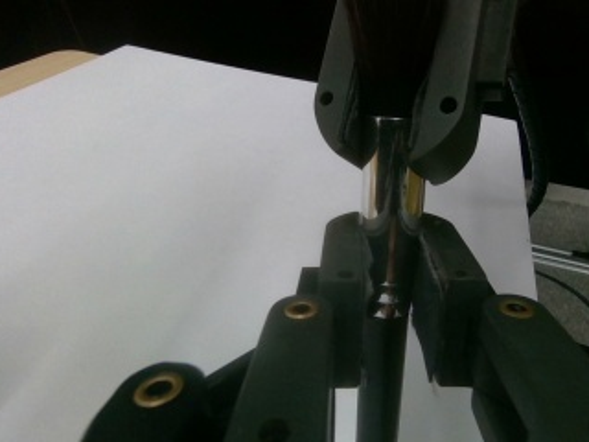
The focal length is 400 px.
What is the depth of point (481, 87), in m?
0.068
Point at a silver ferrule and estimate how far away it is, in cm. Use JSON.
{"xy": [392, 205], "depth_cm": 8.6}
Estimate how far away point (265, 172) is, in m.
0.329
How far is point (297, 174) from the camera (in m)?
0.332
